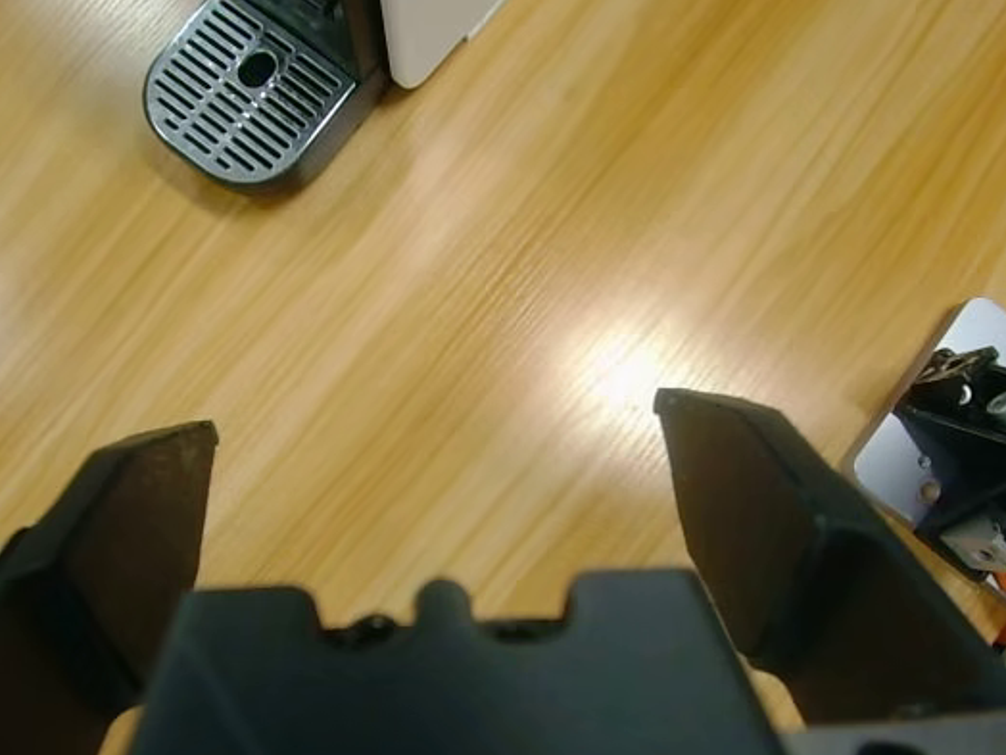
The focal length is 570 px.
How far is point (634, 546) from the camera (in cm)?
27.0
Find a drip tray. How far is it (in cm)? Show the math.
Position in the image: (242, 98)
Endpoints: (168, 46), (327, 158)
Size in the image = √((327 - 168)² + (158 - 46)²) = 194 px
True size ≈ 8.8 cm
Distance from the camera = focal length · true size / size in the image = 570 · 8.8 / 194 = 25.9 cm
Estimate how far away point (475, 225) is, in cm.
27.9
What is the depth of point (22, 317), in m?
0.28
